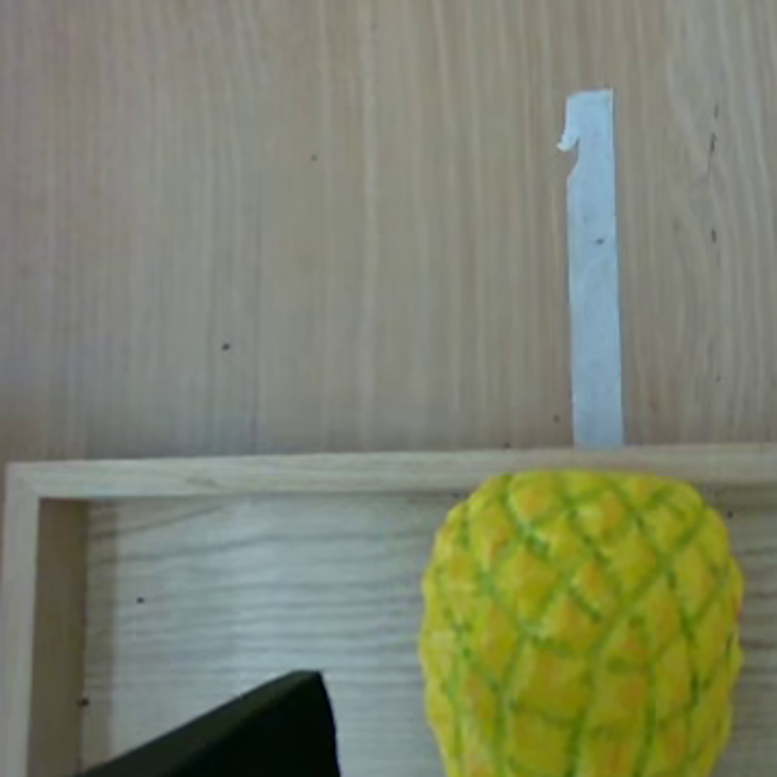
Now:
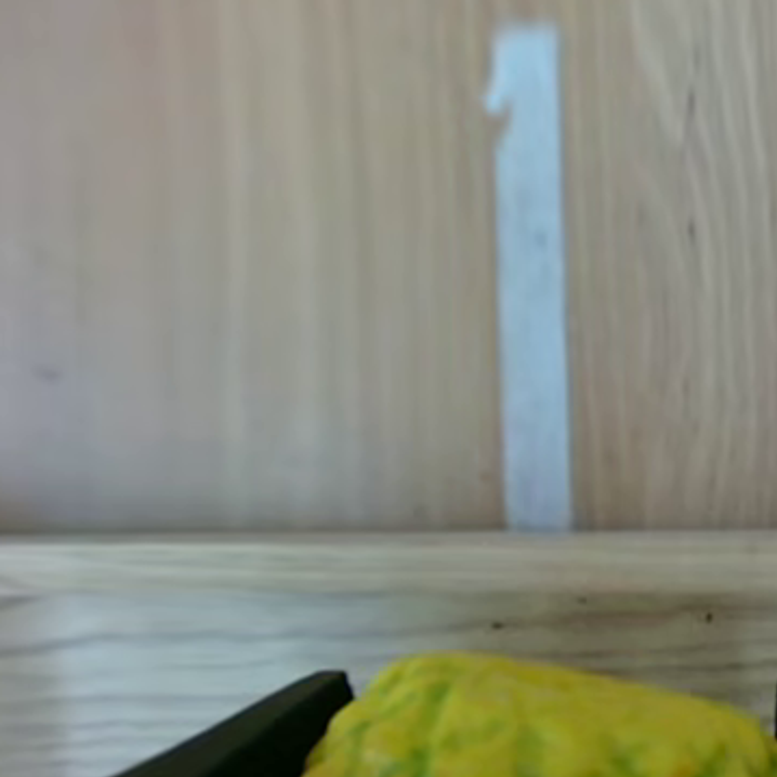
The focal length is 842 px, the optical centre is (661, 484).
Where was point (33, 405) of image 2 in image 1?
[214, 370]
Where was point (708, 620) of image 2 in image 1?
[729, 517]
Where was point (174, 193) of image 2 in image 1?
[326, 212]
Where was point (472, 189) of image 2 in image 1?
[550, 206]
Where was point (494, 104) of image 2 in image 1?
[564, 144]
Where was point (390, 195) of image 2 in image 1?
[488, 212]
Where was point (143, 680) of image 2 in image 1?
[296, 571]
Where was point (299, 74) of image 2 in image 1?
[422, 126]
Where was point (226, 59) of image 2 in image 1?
[368, 116]
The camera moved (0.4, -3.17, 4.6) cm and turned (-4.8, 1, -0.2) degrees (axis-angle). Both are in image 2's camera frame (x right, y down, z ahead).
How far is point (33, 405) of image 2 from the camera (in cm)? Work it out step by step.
Match in image 1: (214, 370)
Lens distortion: too large to triangulate
Estimated depth ~ 15.9 cm
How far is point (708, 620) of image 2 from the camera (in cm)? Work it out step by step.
Match in image 1: (729, 517)
Lens distortion: small
With the camera's turn undone = (729, 517) rotated by (4.8, -1, 0.2) degrees = (714, 447)
Parallax in y = 447 - 620 = -173 px
Pixels from centre = 447 - 484 = -37 px
Depth = (focal length * move down - pixels from centre * move ahead) / parallax = (842 * (-3.17) - (-37) * 4.6) / (-173) = (-2669.14 - (-170.2)) / (-173) = -2498.94 / (-173) = 14.4 cm
